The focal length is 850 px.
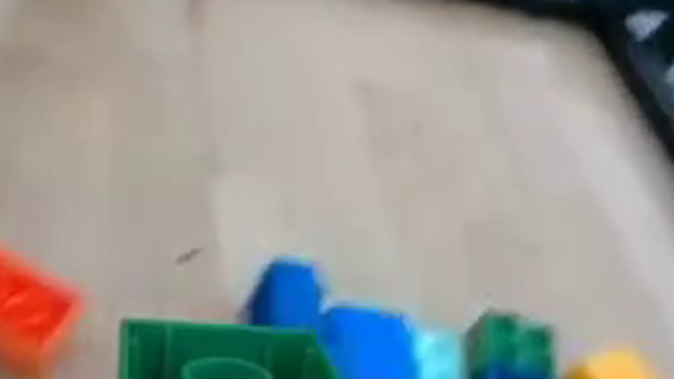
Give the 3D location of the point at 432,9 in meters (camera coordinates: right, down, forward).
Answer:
(0.058, -0.119, 0.604)

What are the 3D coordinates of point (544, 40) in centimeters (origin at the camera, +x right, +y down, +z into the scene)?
(13.5, -9.9, 63.2)

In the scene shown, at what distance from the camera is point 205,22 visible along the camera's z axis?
49.1cm

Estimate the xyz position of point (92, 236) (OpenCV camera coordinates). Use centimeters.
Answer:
(-10.4, 1.9, 34.8)

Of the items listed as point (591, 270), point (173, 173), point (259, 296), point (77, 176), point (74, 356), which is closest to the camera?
point (74, 356)

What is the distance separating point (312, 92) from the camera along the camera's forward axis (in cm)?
48.4

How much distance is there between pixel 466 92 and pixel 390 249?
0.162 m

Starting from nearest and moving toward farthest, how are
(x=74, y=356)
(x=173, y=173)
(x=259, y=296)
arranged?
(x=74, y=356), (x=259, y=296), (x=173, y=173)

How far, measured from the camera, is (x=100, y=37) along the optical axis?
0.444m

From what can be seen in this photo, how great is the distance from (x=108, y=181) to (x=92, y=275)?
2.22 inches

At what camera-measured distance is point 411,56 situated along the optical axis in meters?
0.551

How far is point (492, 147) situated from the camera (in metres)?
0.513

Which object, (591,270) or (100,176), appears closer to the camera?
(100,176)

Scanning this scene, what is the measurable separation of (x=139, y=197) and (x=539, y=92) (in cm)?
30.0

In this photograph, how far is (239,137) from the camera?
0.432 m

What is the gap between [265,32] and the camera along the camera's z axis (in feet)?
1.667

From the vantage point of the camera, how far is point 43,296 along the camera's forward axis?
0.291 metres

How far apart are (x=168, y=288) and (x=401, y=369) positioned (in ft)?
0.324

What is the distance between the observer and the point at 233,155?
1.380ft

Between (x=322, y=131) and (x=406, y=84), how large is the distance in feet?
0.278

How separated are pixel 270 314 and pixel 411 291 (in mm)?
99

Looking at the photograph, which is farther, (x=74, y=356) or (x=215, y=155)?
(x=215, y=155)
